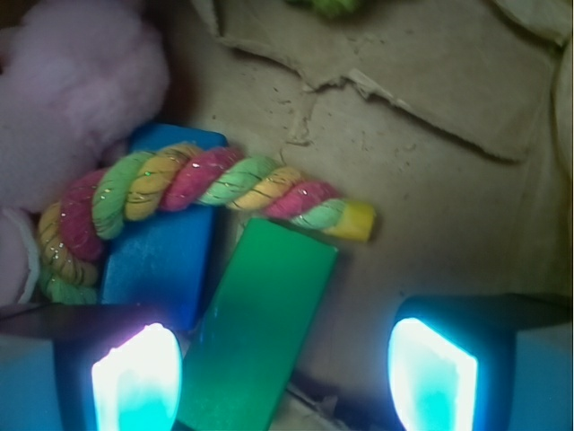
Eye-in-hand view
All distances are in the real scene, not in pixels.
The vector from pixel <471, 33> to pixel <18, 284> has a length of 186 mm.
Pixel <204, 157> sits 88 mm from the camera.
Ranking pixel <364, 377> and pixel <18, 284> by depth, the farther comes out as pixel <364, 377>.
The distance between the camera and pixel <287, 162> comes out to 119 mm.
